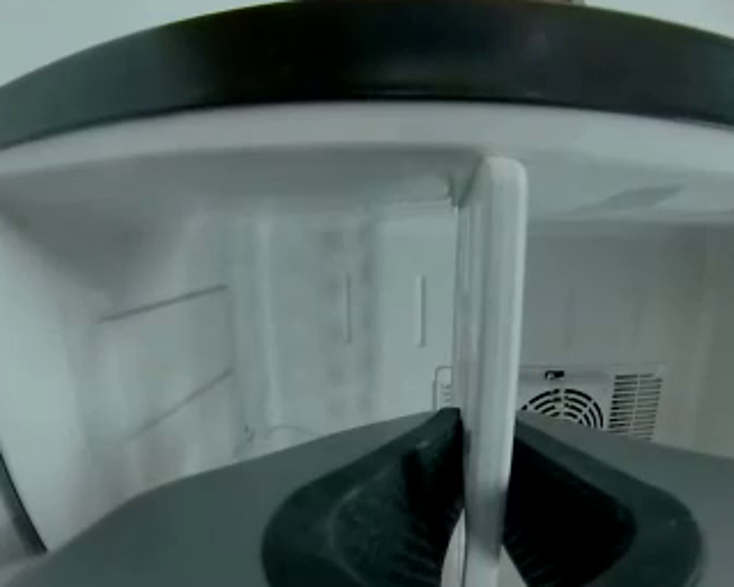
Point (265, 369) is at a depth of 29.5 cm.
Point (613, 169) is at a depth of 6.0 cm.
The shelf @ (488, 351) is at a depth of 7.4 cm.
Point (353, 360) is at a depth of 28.8 cm.
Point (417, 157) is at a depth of 7.6 cm.
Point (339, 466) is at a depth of 8.3 cm.
